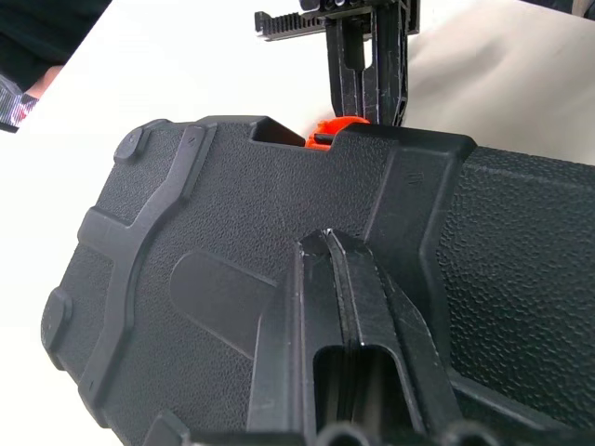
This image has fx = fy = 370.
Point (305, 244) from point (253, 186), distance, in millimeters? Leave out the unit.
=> 42
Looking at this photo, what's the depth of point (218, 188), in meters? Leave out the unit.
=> 0.130
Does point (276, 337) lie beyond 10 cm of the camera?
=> No.
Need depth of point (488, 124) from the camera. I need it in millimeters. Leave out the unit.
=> 141
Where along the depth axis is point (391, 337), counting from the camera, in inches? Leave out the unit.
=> 2.4
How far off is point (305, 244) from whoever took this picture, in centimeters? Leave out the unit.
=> 8.8
